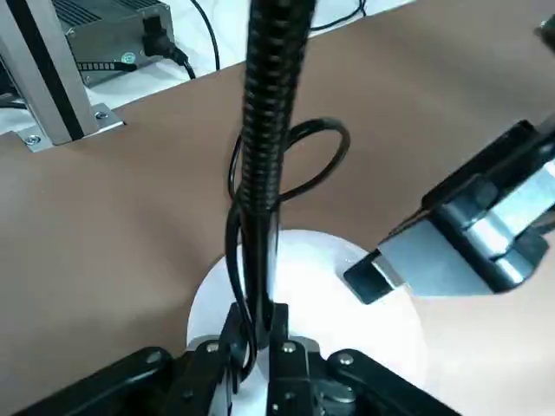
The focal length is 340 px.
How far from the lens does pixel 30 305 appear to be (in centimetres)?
19.8

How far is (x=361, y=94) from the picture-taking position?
39.6cm

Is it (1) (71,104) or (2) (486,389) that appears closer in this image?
(2) (486,389)

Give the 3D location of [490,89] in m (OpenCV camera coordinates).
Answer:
(0.277, -0.162, 0.437)

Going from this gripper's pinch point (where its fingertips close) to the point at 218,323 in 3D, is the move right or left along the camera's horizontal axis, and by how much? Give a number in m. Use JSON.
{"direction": "left", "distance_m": 0.026}

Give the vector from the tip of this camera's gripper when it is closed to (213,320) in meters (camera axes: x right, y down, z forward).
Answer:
(-0.029, 0.011, 0.036)

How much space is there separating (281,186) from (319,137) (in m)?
0.08

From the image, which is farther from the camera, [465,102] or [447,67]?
[447,67]

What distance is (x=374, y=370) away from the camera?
9.7cm

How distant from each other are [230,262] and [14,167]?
0.26m

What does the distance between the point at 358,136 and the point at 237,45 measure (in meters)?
0.22

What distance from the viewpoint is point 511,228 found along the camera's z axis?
116 millimetres

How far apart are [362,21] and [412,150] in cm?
32.7

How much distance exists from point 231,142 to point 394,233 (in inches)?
8.14

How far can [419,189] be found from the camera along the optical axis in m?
0.30

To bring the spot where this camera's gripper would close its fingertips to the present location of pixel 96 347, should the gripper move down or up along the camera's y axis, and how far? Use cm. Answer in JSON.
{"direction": "down", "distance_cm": 2.5}

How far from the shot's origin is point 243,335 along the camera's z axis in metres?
0.13

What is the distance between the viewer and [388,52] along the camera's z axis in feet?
1.57

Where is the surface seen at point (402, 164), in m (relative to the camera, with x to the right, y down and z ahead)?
(0.118, -0.046, 0.320)

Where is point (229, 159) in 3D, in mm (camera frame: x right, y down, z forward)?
(-44, -48, 299)

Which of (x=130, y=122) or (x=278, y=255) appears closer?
(x=278, y=255)

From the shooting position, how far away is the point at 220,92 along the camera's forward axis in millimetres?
366

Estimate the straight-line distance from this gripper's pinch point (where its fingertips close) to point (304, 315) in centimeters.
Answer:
5.6

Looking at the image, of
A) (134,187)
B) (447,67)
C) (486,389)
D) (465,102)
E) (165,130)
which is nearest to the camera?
(486,389)

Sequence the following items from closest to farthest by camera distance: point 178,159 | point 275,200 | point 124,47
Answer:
point 275,200, point 178,159, point 124,47

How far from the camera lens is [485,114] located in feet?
1.30

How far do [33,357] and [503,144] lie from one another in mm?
253
